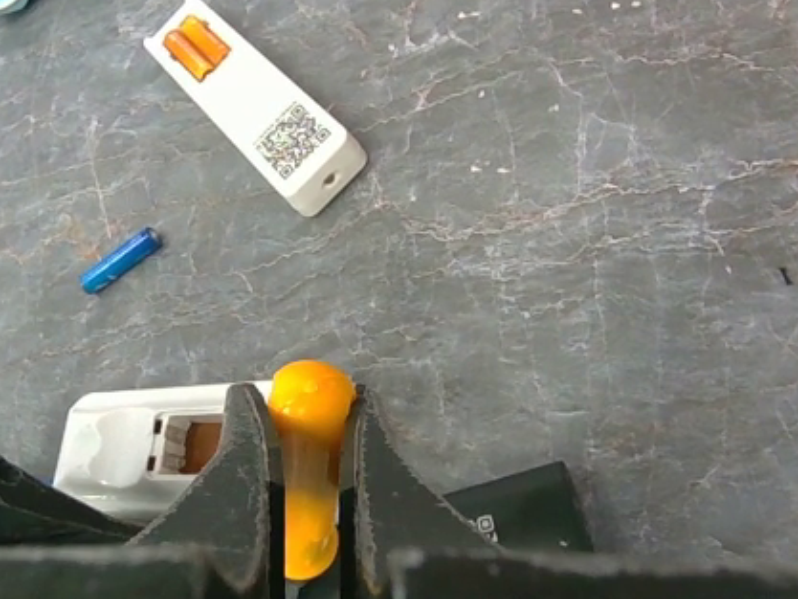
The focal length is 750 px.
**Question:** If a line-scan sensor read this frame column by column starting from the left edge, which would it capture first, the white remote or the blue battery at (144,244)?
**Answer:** the blue battery

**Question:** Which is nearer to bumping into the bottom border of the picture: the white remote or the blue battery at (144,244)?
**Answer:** the blue battery

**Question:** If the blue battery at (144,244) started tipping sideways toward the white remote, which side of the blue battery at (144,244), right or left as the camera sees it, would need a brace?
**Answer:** right

